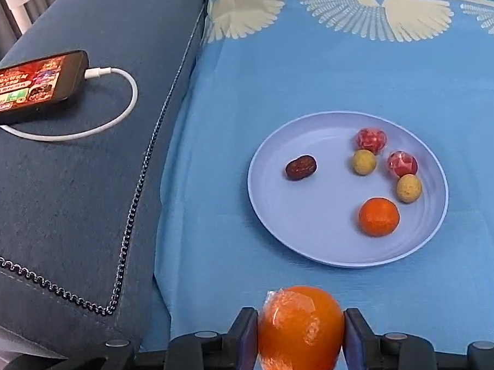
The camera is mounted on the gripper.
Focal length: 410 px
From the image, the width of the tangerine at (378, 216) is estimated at 39 millimetres.
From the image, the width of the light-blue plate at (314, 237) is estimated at 200 millimetres.
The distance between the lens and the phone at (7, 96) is 258 millimetres.
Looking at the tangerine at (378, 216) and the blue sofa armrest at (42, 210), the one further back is the tangerine.
